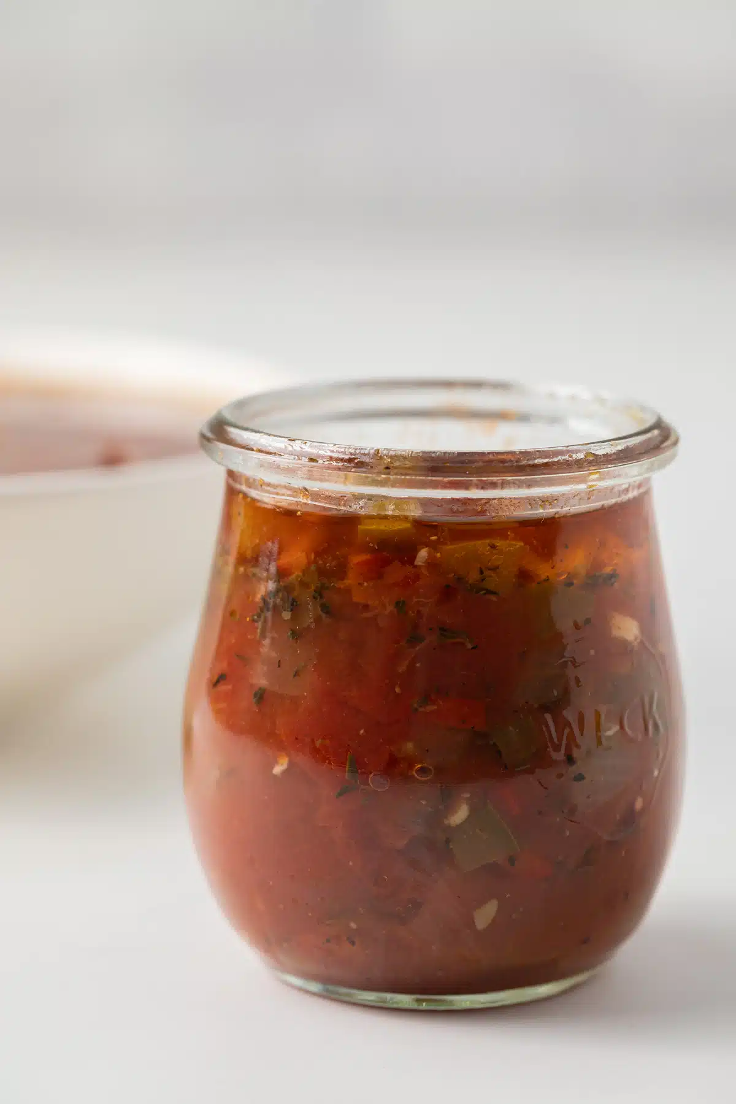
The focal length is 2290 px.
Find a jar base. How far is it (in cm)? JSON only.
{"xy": [437, 1000], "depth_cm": 34.0}
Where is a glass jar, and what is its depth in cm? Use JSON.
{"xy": [436, 686], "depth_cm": 32.2}
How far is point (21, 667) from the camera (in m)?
0.431
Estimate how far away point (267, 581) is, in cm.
33.5
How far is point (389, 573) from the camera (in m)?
0.324
